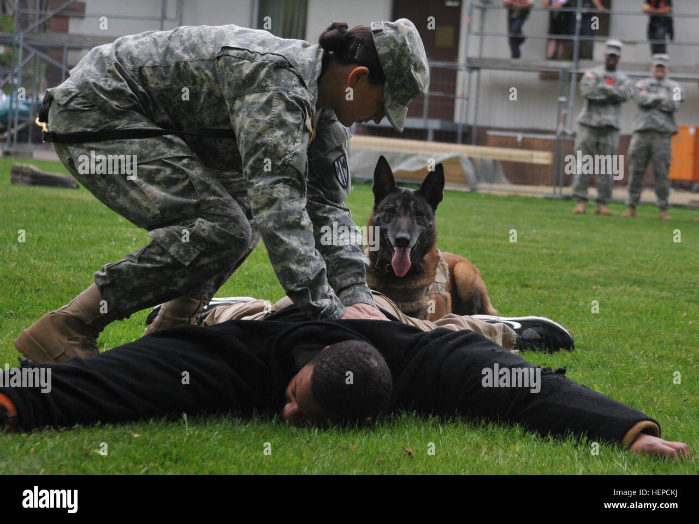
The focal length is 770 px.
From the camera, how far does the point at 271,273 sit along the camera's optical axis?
20.9 ft

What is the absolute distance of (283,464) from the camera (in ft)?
8.16

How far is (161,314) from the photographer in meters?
4.00

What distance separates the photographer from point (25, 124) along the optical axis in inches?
719

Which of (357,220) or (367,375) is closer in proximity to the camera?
(367,375)

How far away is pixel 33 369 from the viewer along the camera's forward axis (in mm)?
2682

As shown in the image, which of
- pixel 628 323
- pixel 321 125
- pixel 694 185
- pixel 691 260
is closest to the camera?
pixel 321 125

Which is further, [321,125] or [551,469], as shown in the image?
[321,125]

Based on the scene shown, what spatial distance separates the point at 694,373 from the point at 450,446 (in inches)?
79.4

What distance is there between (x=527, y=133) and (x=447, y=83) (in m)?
2.58

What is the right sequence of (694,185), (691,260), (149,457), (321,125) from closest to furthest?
(149,457) < (321,125) < (691,260) < (694,185)

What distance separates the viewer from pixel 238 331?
3127 millimetres

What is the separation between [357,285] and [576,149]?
11.5 meters

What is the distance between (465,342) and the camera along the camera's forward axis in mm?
3216

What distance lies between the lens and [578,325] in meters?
5.31

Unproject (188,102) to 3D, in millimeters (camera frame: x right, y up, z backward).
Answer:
(-708, 703, -3413)

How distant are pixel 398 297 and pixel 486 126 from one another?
1636cm

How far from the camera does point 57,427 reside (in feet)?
8.63

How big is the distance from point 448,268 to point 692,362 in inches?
77.8

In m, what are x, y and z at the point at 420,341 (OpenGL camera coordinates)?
(0.29, -0.33, -3.17)

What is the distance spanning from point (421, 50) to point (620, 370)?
201cm

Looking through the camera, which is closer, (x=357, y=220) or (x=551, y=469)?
(x=551, y=469)
